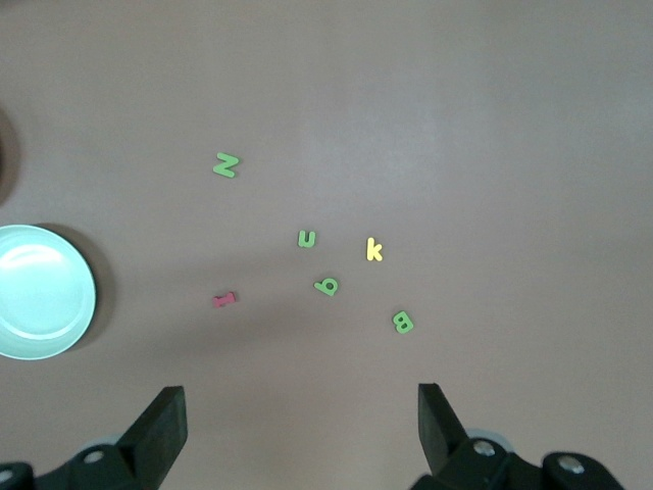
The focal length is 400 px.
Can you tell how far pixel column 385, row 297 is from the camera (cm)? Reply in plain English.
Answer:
It's roughly 59.7 centimetres from the lens.
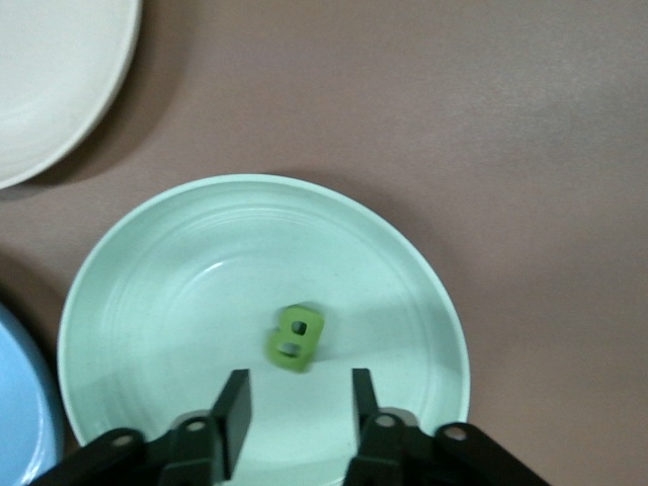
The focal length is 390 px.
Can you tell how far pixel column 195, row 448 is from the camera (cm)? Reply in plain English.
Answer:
It's roughly 10.3 centimetres from the lens.
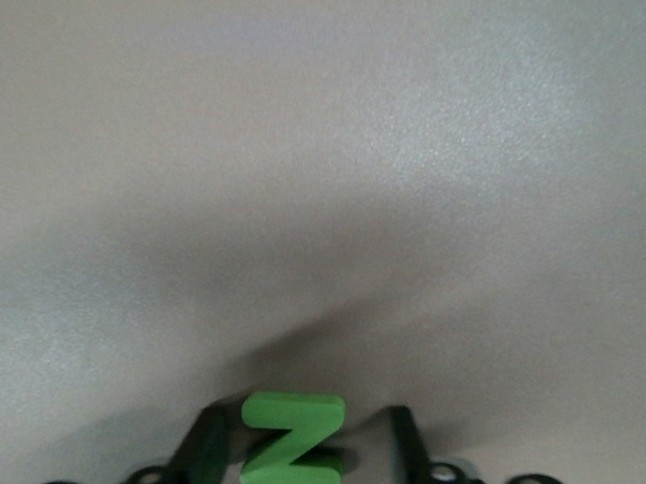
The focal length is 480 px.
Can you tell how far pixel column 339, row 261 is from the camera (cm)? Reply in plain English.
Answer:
It's roughly 14.9 centimetres from the lens.
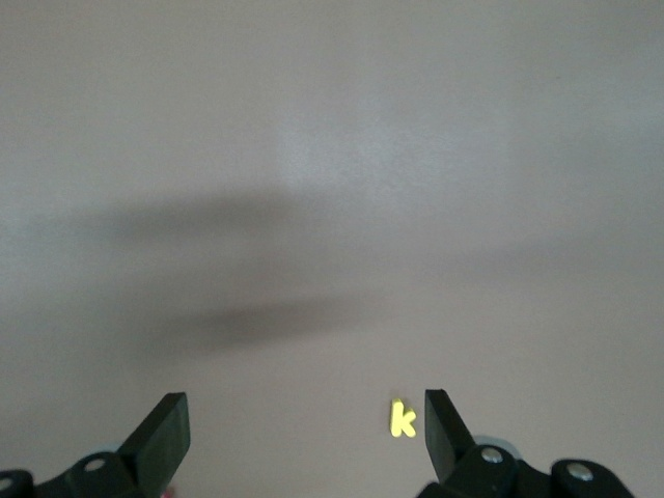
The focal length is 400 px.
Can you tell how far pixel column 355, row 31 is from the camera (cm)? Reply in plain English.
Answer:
It's roughly 31.2 centimetres from the lens.
